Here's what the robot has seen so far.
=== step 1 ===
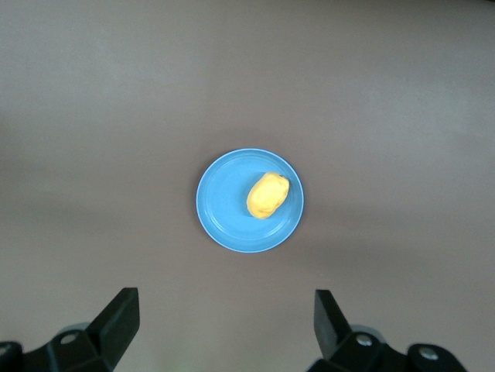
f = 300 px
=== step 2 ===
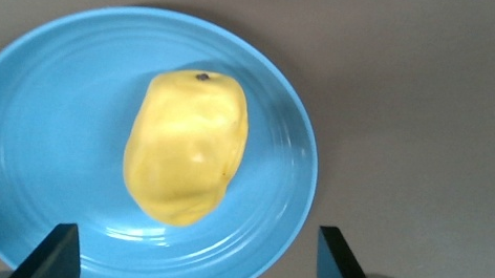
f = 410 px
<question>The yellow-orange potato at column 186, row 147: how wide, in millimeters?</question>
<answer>Approx. 59 mm.</answer>
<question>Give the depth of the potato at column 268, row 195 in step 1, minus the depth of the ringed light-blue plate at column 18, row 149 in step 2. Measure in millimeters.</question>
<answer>296 mm.</answer>
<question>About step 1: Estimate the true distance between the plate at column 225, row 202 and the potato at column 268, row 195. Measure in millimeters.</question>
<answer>Approx. 91 mm.</answer>
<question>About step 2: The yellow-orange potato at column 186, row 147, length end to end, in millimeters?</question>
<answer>Approx. 85 mm.</answer>
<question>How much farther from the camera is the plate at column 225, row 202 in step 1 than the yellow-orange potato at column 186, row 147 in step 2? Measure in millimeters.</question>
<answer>373 mm.</answer>
